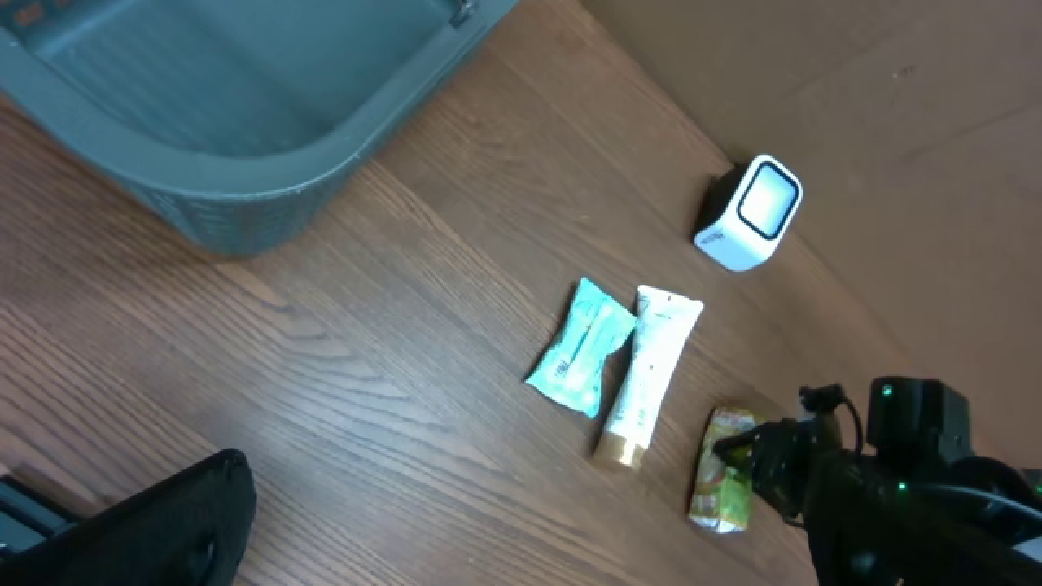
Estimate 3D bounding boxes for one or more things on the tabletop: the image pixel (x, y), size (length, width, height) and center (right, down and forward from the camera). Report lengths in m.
light blue packet: [569, 375], [0.127, 0.075, 0.032], [0.063, 0.057, 0.554] m
white cosmetic tube: [665, 321], [0.204, 0.063, 0.048], [0.130, 0.088, 0.570] m

